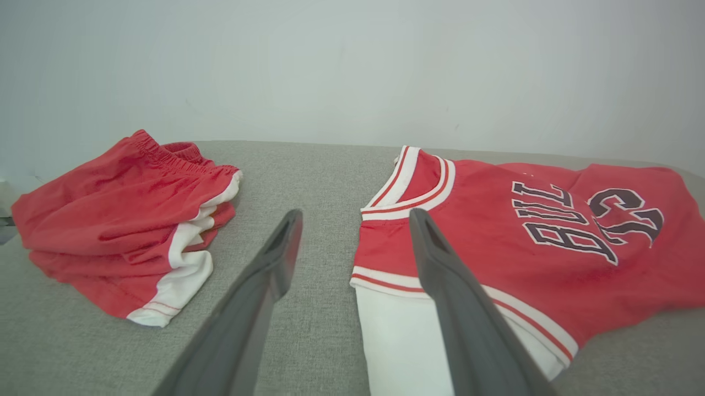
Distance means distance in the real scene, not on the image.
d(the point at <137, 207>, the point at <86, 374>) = 0.144 m
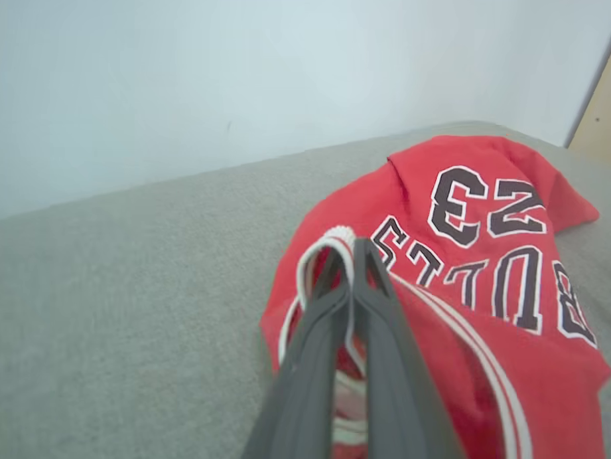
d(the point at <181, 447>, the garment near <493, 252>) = 0.210 m
